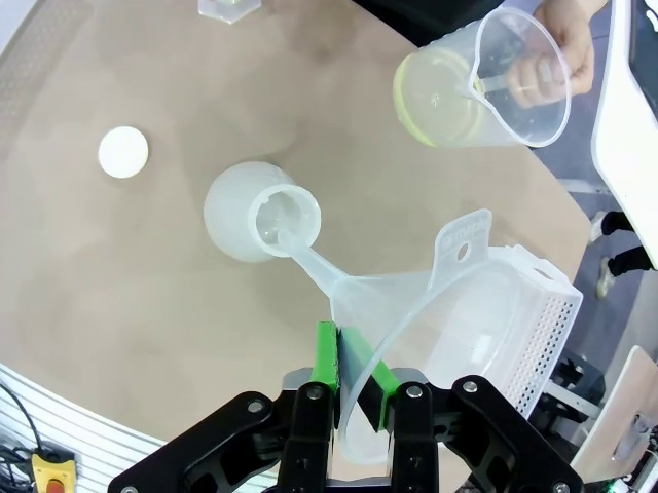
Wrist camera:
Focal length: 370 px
**Question:** What is the distance between the camera and pixel (519, 464) in mm? Roughly is fine.
**Answer:** It's roughly 72 mm from the lens.

**Question:** Judging from the image, how far is pixel (47, 195) from pixel (361, 36) in mm? Roughly is fine.
**Answer:** 401 mm or so.

**Question:** Which of pixel (320, 434) and pixel (361, 36) is at the front, depth-wise?
**Answer:** Pixel (320, 434) is the nearer one.

**Question:** Estimate how far pixel (519, 464) lies from pixel (605, 303) in the physical scene. (in mm) Roughly is fine.
**Answer:** I get 2841 mm.

**Question:** distance from pixel (241, 27) to pixel (78, 290) in mm? Roughly is fine.
**Answer:** Roughly 337 mm in a straight line.

**Question:** How far does the camera sit from pixel (78, 290) in mm? Roughly is fine.
**Answer:** Around 336 mm.

